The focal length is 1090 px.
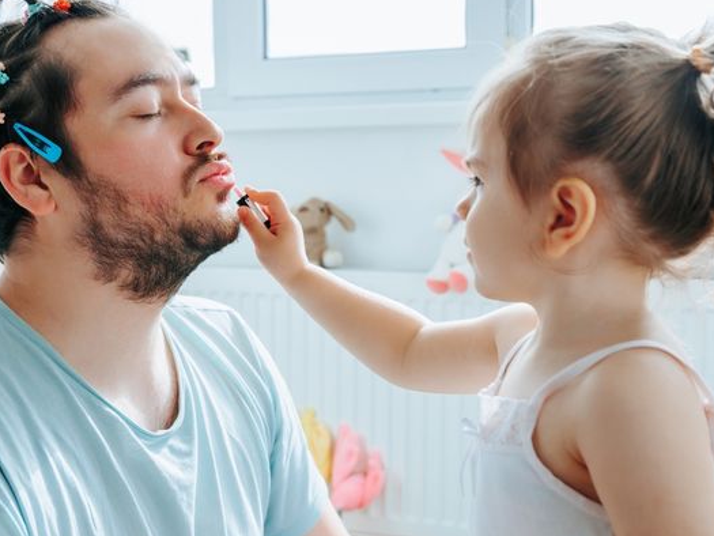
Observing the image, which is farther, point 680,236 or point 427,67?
point 427,67

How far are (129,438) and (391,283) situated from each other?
4.26 feet

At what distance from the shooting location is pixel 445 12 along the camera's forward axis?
2.37 metres

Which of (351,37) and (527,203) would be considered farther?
(351,37)

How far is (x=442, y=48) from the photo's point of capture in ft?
7.74

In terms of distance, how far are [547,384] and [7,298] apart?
0.50 metres

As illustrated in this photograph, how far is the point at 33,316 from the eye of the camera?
1.00 meters

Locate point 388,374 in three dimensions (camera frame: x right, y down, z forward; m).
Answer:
(0.03, 0.12, 1.22)

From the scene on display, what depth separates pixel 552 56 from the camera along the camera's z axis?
0.93 meters

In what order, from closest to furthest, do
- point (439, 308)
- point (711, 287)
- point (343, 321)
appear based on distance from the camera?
point (343, 321) < point (711, 287) < point (439, 308)

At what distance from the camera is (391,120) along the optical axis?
89.7 inches

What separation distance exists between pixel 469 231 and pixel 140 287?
321mm

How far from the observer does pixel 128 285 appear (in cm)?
105

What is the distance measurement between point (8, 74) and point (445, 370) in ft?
1.79

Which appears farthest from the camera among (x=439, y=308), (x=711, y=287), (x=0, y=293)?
(x=439, y=308)

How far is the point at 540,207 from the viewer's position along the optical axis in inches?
36.6

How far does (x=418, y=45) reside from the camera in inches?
94.6

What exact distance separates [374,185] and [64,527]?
155cm

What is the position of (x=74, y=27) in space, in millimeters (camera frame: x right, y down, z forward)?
(-293, -249, 1114)

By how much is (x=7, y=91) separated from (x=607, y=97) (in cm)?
59

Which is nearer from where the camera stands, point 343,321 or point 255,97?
point 343,321

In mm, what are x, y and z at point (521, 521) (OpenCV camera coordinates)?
(136, 211, 924)

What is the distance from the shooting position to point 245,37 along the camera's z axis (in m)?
2.51
